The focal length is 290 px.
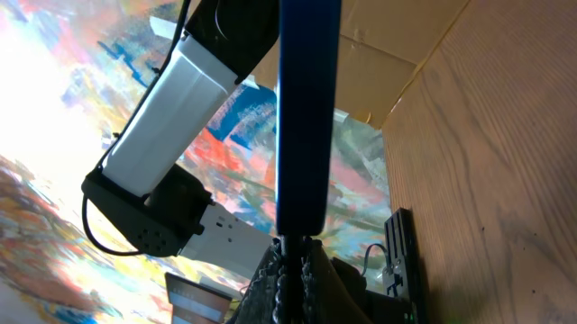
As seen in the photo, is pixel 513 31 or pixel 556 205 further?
pixel 513 31

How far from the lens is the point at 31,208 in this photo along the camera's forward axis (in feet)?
5.384

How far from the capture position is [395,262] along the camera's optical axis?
501 mm

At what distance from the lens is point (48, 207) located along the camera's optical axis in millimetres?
1601

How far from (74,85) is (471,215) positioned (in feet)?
3.898

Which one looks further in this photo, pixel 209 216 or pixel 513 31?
pixel 513 31

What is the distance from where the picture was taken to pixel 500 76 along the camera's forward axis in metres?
0.445

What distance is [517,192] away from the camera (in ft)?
1.152

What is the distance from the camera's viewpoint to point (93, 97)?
1.011 m

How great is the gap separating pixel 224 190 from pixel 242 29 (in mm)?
1097

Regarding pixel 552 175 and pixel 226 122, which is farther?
pixel 226 122

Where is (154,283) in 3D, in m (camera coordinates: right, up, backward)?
(-0.931, -0.871, -2.063)

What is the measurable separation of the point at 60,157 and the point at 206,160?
0.683 meters

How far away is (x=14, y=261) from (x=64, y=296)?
0.624 m

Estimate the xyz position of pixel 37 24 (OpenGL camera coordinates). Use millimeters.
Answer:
(-736, 404, -859)

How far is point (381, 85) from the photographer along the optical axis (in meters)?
0.786

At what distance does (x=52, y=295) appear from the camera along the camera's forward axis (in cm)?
270.6

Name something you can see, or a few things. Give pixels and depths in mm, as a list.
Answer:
- phone [306,107]: 64 mm
